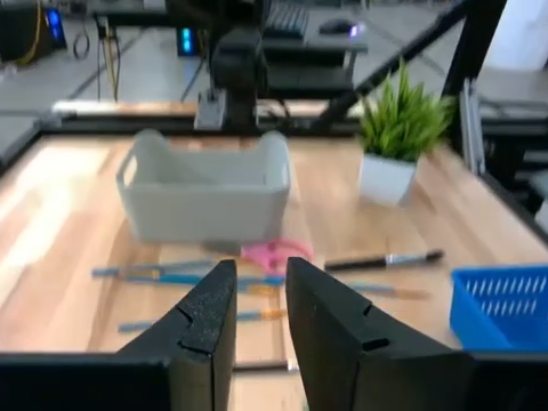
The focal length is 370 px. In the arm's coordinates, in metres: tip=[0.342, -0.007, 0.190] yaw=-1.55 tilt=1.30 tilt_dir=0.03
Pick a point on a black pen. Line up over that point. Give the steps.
Black pen: pixel (396, 258)
Spot straight below the gripper: below the picture
Error right in the picture ≈ 0.172 m
Error up in the picture ≈ 0.220 m
Picture right, in the arm's axes = (cos(yaw), sin(yaw)) = (cos(-1.55), sin(-1.55)) = (0.021, -1.000)
Picture up, in the arm's axes = (-sin(yaw), cos(yaw)) = (1.000, 0.021)
Move = error right × picture right + error up × picture up = 0.172 × (0.021, -1.000) + 0.220 × (1.000, 0.021) = (0.224, -0.167) m
Goal = tip + move = (0.342, -0.007) + (0.224, -0.167) = (0.566, -0.174) m
Length of the move = √(0.224² + (-0.167)²) = 0.279 m
Lined up before the move (within 0.02 m)? 0.279 ≥ 0.02, so no
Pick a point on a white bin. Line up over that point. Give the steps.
White bin: pixel (208, 194)
Spot straight below the gripper: below the picture
Error right in the picture ≈ -0.034 m
Error up in the picture ≈ 0.256 m
Picture right, in the arm's axes = (cos(yaw), sin(yaw)) = (cos(-1.55), sin(-1.55)) = (0.021, -1.000)
Picture up, in the arm's axes = (-sin(yaw), cos(yaw)) = (1.000, 0.021)
Move = error right × picture right + error up × picture up = -0.034 × (0.021, -1.000) + 0.256 × (1.000, 0.021) = (0.255, 0.039) m
Goal = tip + move = (0.342, -0.007) + (0.255, 0.039) = (0.597, 0.032) m
Length of the move = √(0.255² + 0.039²) = 0.258 m
Lined up before the move (within 0.02 m)? 0.258 ≥ 0.02, so no
